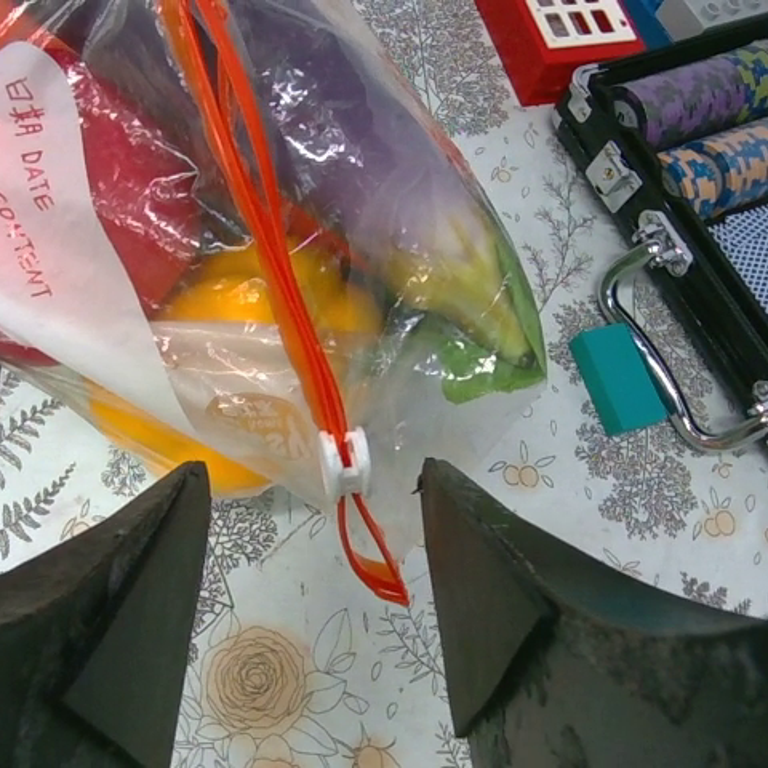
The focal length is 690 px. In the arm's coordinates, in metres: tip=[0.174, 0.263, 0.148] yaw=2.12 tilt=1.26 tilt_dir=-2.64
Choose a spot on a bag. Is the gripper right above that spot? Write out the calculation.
Bag: at (184, 215)
Where the gripper would land: (311, 479)
Error right in the picture ≈ -0.030 m
Error up in the picture ≈ 0.051 m
Picture right, in the arm's axes = (cos(yaw), sin(yaw)) = (cos(2.12), sin(2.12)) = (-0.522, 0.853)
Picture up, in the arm's axes = (-sin(yaw), cos(yaw)) = (-0.853, -0.522)
Move = error right × picture right + error up × picture up = -0.030 × (-0.522, 0.853) + 0.051 × (-0.853, -0.522) = (-0.028, -0.052) m
New position = tip + move = (0.174, 0.263) + (-0.028, -0.052) = (0.146, 0.211) m
Length of the move = √((-0.028)² + (-0.052)²) = 0.059 m
Lined up (within 0.02 m)? 0.059 ≥ 0.02, so no
